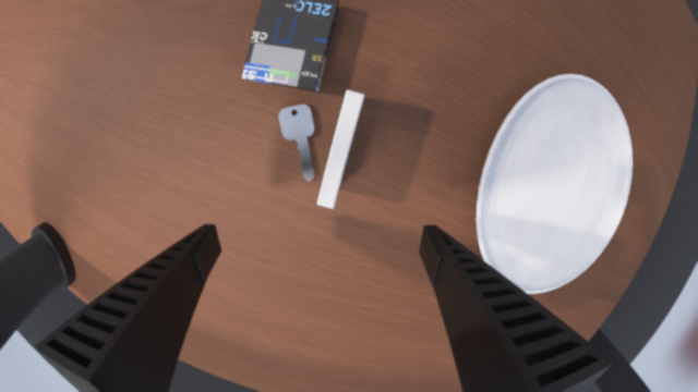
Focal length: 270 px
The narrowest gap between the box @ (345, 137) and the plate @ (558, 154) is 3 inches.
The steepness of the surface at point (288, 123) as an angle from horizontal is 0°.
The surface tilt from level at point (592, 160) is 0°.
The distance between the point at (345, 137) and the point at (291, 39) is 3 inches.
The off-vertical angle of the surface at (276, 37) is 90°.
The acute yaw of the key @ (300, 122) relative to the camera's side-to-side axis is 80°.
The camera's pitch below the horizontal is 72°.
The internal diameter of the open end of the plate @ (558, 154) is 7 inches.
